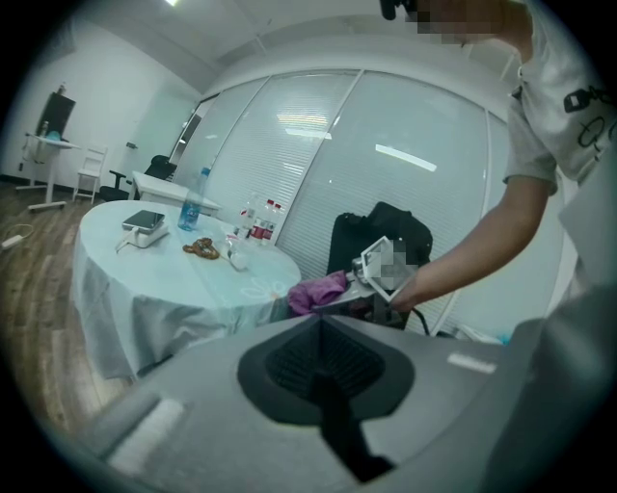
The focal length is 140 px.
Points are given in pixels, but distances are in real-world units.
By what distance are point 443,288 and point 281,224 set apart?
0.888m

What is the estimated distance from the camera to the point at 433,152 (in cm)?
66.8

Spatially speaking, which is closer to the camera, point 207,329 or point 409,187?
point 207,329

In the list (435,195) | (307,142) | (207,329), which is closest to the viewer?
(207,329)

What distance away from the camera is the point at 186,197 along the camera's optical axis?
0.400 meters

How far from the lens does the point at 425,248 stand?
0.554 metres

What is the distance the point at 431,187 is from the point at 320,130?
834 mm

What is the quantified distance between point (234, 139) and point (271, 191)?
868 millimetres

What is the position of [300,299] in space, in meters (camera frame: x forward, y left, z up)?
(0.262, 0.026, -0.106)

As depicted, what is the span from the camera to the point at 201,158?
1.367 m

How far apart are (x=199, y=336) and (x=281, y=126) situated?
4.641 ft

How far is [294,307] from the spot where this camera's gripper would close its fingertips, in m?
0.171

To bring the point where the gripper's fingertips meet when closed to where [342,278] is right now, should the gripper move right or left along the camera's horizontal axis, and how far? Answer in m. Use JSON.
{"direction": "right", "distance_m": 0.051}

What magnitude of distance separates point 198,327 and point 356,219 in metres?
0.600

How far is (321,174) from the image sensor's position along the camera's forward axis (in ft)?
2.900

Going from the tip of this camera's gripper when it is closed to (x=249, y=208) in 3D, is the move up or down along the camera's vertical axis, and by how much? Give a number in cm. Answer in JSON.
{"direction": "up", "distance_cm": 21.6}

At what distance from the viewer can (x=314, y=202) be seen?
887mm

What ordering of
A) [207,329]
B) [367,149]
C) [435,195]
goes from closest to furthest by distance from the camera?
[207,329], [435,195], [367,149]

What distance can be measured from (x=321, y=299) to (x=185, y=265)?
0.301 meters

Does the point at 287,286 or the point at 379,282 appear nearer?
the point at 379,282

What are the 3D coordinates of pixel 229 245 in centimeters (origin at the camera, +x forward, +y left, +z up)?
(37.8, 23.9, -0.4)

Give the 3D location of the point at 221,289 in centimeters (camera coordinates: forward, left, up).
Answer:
(25.4, 18.5, -9.1)

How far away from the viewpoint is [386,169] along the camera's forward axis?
76.2 cm

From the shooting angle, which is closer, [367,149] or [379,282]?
[379,282]

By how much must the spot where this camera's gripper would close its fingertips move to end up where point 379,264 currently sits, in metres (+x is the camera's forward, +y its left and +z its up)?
(0.099, -0.091, 0.022)

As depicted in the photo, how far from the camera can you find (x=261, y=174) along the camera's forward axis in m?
1.030

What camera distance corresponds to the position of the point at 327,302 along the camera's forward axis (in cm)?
25.0
